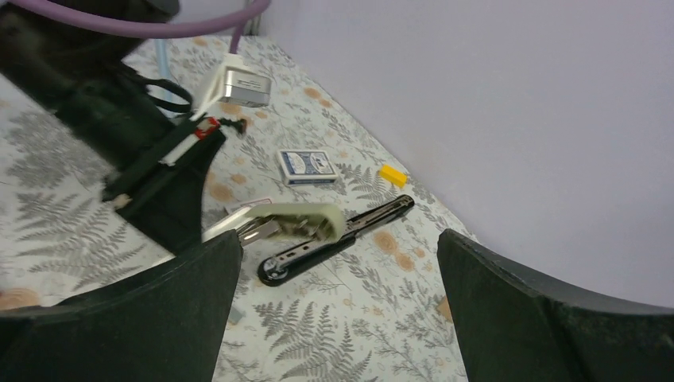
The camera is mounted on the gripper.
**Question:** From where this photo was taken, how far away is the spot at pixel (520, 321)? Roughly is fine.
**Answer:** 8 cm.

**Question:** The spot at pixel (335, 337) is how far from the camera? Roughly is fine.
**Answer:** 39 cm.

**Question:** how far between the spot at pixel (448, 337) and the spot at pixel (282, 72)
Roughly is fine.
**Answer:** 62 cm.

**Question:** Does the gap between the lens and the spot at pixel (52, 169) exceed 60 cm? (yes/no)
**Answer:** No.

